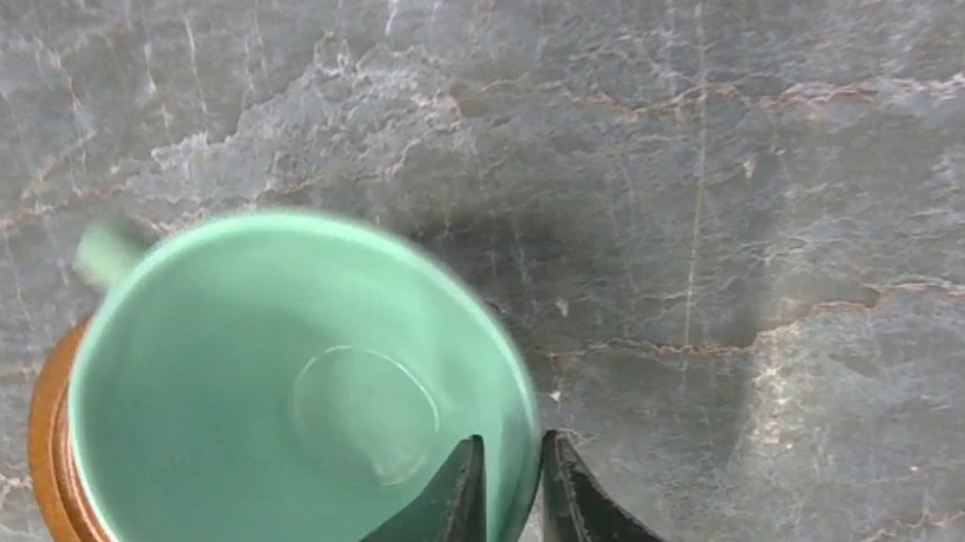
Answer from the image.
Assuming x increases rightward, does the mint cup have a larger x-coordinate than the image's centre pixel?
no
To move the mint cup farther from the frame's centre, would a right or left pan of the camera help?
right
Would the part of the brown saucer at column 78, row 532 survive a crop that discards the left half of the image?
no
